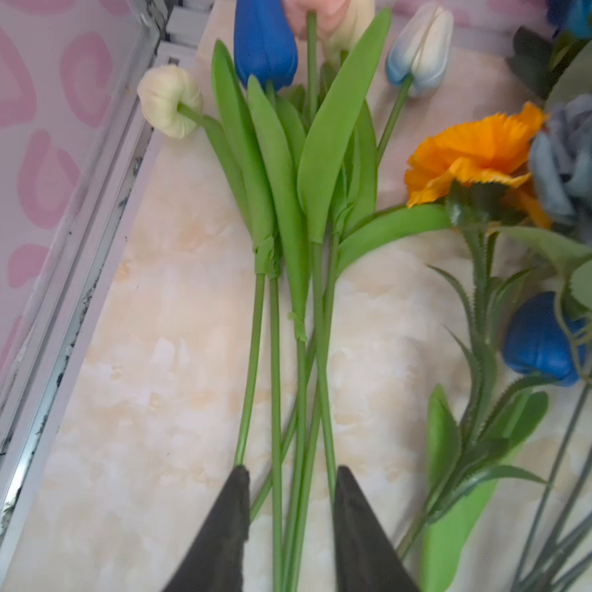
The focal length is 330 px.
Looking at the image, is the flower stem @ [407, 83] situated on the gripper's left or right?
Right
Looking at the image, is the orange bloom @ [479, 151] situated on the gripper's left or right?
Right
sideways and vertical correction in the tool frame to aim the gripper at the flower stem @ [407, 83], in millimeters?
Right by 71 mm; up by 105 mm
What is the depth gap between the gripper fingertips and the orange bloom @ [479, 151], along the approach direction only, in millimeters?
95 mm
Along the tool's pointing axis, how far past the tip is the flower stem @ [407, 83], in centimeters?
15.8 cm
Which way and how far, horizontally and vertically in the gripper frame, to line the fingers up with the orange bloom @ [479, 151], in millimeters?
Right by 87 mm; up by 76 mm
